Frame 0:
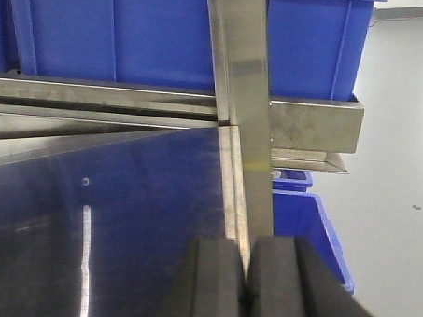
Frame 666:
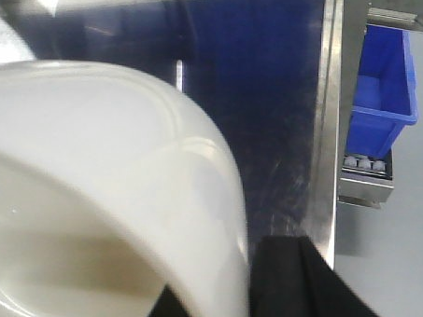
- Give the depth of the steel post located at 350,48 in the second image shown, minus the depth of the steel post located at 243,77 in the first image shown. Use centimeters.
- 9.7 cm.
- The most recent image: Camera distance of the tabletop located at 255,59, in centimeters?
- Approx. 52.9 cm.
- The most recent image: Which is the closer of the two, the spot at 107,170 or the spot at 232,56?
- The spot at 107,170.
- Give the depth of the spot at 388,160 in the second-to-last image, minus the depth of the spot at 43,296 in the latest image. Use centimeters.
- 208.1 cm.
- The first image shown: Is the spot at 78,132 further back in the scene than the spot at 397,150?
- No.
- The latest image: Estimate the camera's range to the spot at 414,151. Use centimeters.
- Approx. 122.6 cm.
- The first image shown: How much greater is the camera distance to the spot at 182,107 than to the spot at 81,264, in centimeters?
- Approx. 26.5 cm.
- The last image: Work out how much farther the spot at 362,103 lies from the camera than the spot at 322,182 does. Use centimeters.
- Approx. 78.9 cm.
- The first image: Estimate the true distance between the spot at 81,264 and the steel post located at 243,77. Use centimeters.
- Approx. 31.9 cm.
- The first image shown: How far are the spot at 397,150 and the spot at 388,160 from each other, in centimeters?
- Approx. 10.1 cm.
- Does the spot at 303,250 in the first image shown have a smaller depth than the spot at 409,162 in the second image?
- Yes.
